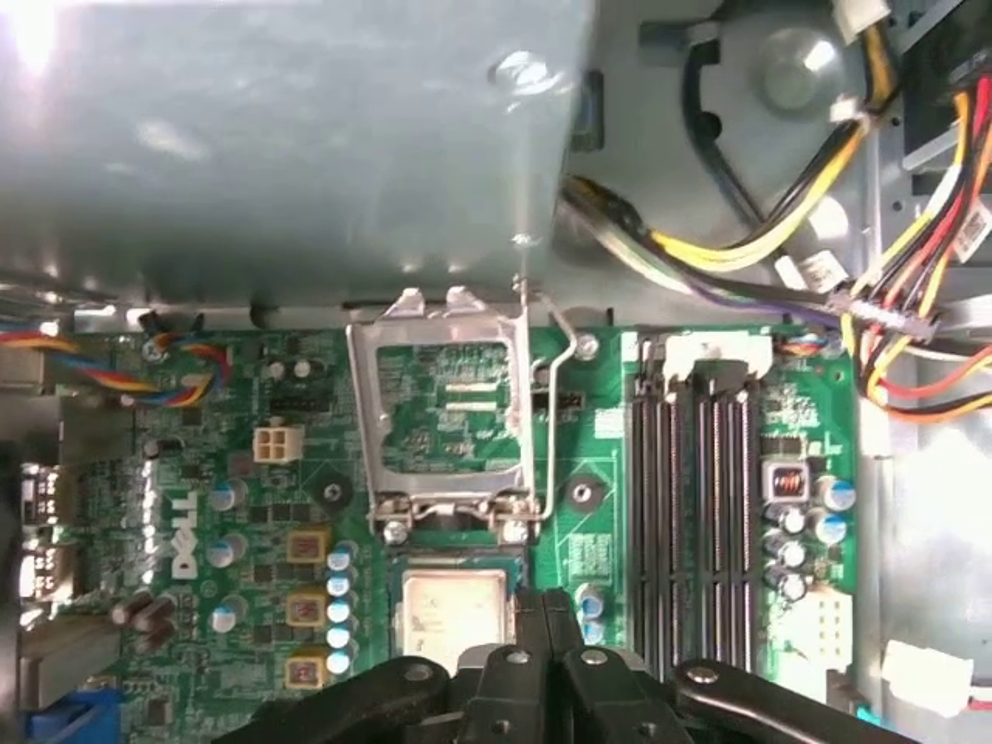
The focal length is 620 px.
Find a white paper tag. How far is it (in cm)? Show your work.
Pixel: (825, 272)
Opposite edges: (806, 281), (838, 262)
Apparent span = √((838 - 806)² + (281 - 262)²) = 37 px
Physical span ≈ 1.2 cm
Distance = focal length · physical span / apparent span = 620 · 1.2 / 37 = 20.1 cm
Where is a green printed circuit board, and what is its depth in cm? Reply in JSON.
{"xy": [276, 589], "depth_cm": 18.6}
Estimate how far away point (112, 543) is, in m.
0.188
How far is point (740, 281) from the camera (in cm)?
19.2
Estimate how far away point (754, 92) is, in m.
0.193
